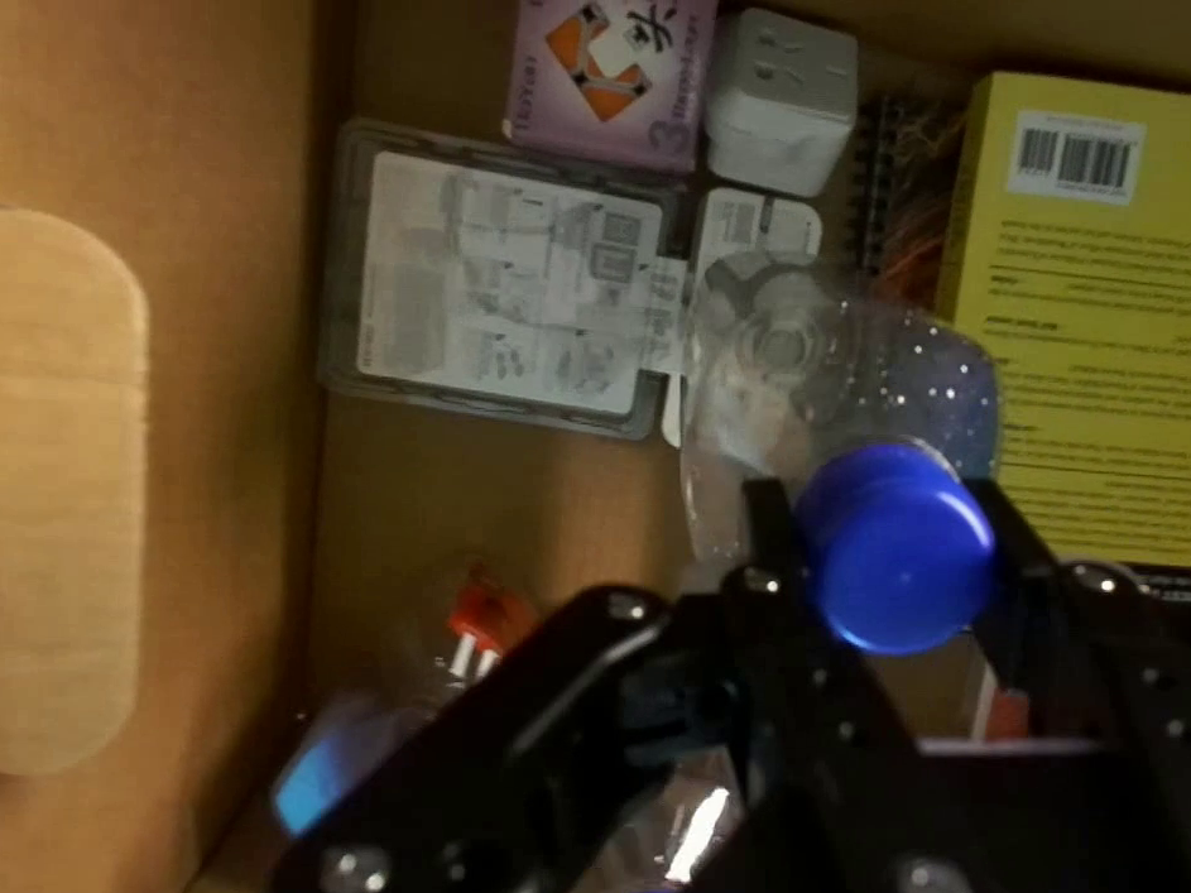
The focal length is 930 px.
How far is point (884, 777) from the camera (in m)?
0.083
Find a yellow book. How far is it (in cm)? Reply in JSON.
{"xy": [1151, 200], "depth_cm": 33.3}
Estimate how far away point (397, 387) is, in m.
0.340
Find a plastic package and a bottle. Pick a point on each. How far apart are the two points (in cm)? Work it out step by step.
Plastic package: pixel (443, 339), depth ≈ 33.7 cm
Bottle: pixel (841, 389), depth ≈ 18.0 cm
Offset in the image plane ≈ 12.6 cm
Depth offset = 33.7 - 18.0 = 15.7 cm
Total distance = sqrt(offset in the image plane^2 + depth offset^2) = sqrt(12.6^2 + 15.7^2) = 20.1 cm
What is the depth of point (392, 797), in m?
0.087
